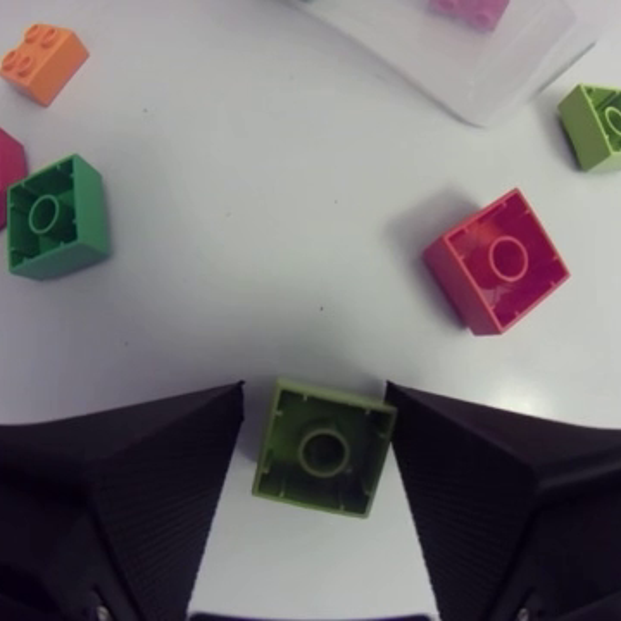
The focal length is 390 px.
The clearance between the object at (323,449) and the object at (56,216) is 0.066 metres.
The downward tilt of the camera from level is 85°.
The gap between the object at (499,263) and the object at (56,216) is 0.098 metres.
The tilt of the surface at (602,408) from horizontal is 0°.
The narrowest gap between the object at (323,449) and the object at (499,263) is 0.031 metres.
